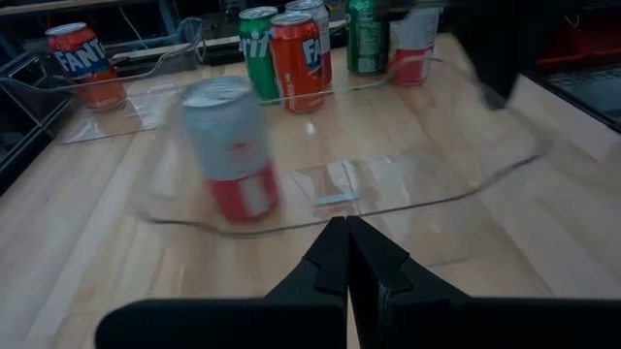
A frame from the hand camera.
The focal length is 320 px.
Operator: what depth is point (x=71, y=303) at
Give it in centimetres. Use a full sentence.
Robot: The estimated depth of point (x=71, y=303) from the camera is 25.5 cm.
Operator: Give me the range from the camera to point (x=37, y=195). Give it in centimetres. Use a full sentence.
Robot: The depth of point (x=37, y=195) is 37.0 cm.
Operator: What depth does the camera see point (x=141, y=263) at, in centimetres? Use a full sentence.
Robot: From where the picture was taken, point (x=141, y=263) is about 28.0 cm away.
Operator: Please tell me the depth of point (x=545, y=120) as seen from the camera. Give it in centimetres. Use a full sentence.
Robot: The distance between the lens and point (x=545, y=120) is 38.6 cm.
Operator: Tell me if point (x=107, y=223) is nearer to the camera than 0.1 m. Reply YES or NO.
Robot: NO
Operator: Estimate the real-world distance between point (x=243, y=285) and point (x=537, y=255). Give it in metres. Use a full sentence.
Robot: The estimated distance from point (x=537, y=255) to point (x=243, y=285) is 0.238 m.
